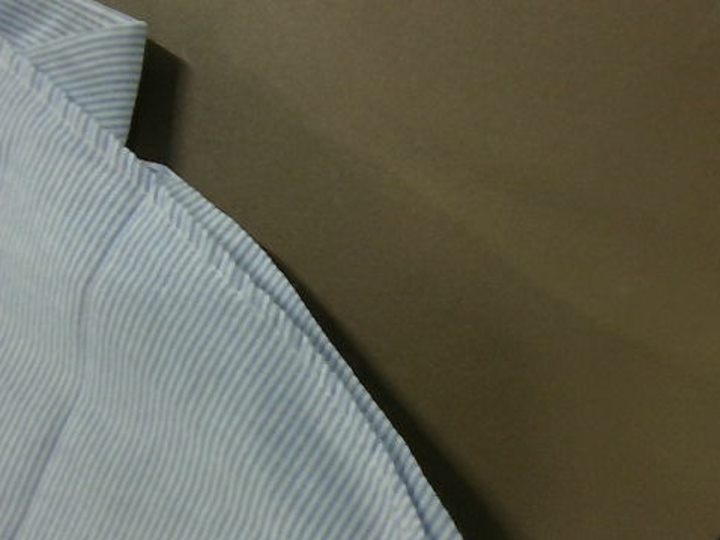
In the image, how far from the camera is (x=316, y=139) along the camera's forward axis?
210mm

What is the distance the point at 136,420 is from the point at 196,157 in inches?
3.21

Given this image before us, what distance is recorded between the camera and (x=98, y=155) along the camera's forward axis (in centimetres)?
21.0

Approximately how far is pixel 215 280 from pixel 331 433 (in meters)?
0.054

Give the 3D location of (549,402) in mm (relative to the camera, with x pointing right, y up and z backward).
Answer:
(53, -37, -191)

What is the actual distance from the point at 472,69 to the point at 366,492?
119 millimetres

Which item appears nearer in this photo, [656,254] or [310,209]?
[656,254]

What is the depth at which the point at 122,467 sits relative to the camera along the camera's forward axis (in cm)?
20.4

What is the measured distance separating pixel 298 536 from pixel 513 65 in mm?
138

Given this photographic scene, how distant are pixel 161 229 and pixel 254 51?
0.062 m

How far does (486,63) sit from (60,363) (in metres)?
0.155

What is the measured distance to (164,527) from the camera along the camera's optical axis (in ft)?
0.643

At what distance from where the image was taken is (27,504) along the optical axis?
8.58 inches

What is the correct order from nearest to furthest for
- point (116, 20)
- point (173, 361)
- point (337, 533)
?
point (337, 533) < point (173, 361) < point (116, 20)

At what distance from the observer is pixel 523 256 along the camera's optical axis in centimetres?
19.4

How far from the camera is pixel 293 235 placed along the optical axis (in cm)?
21.1

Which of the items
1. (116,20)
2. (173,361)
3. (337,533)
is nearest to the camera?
(337,533)

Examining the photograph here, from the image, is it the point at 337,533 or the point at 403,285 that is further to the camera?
the point at 403,285

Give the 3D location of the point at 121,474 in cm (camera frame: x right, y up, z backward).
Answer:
(-6.9, -6.0, -20.5)

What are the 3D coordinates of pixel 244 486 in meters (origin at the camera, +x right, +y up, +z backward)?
(-0.030, -0.056, -0.180)

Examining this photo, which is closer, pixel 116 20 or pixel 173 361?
pixel 173 361

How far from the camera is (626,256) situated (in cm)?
18.7

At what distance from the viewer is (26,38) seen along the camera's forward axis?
0.752 feet
